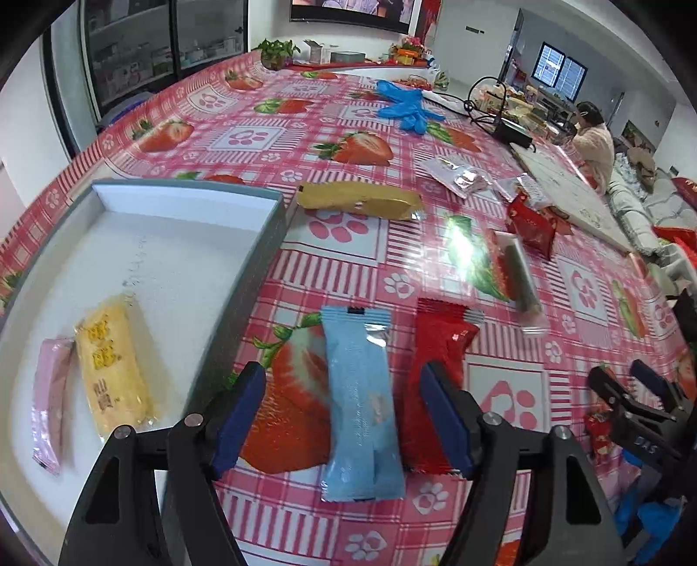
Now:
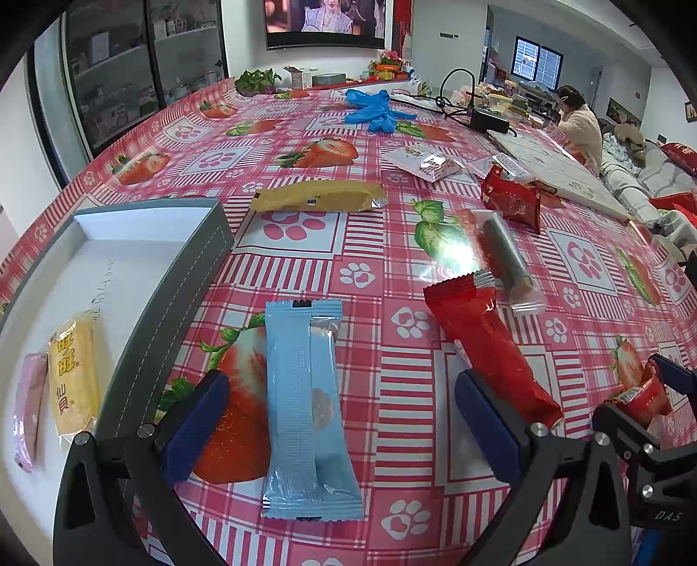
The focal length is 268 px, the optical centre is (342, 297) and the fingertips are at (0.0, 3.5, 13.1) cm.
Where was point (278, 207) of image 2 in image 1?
[324, 206]
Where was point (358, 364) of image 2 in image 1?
[400, 368]
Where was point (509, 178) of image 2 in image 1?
[532, 205]
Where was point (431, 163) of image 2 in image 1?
[464, 178]
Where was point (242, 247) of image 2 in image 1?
[288, 243]
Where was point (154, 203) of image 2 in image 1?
[195, 184]
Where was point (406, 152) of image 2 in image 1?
[441, 163]
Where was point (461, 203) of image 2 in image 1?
[486, 222]
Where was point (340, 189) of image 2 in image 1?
[384, 196]
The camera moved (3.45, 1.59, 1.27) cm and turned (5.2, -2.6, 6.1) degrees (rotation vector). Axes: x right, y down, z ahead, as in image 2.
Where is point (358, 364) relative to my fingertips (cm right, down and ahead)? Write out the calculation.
Match in image 1: (400, 368)
Lens distortion: small
With the camera's turn undone = (400, 368) rotated by (-5.2, 2.6, -6.1) degrees = (424, 388)
Parallax in x = 424 - 358 = 66 px
Pixels from centre = 424 - 342 = 82 px
Depth = (focal length × move right - pixels from centre × move ahead) / parallax = (268 × 3.45 - 82 × 1.27) / 66 = (924.6 - 104.14) / 66 = 820.46 / 66 = 12.4 cm
Right of the camera = (x - centre x) × depth / focal length = (358 - 342) × 12.4 / 268 = 0.7 cm
Down from the camera = (y - centre y) × depth / focal length = (364 - 297) × 12.4 / 268 = 3.1 cm
From the fingertips = (right, down, depth) - fingertips = (0.7, 3.1, 12.4) - (0.0, 3.5, 13.1) = (0.7, -0.4, -0.7) cm
Is that point where the fingertips would close? yes
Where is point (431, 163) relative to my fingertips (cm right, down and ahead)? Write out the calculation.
Match in image 1: (464, 178)
Lens distortion: too large to triangulate
Estimated depth ≈ 21.1 cm
Right of the camera ≈ 8.1 cm
Down from the camera ≈ -12.1 cm
From the fingertips = (right, down, depth) - fingertips = (8.1, -12.1, 21.1) - (0.0, 3.5, 13.1) = (8.1, -15.6, 8.0) cm
Is that point where the fingertips would close? no
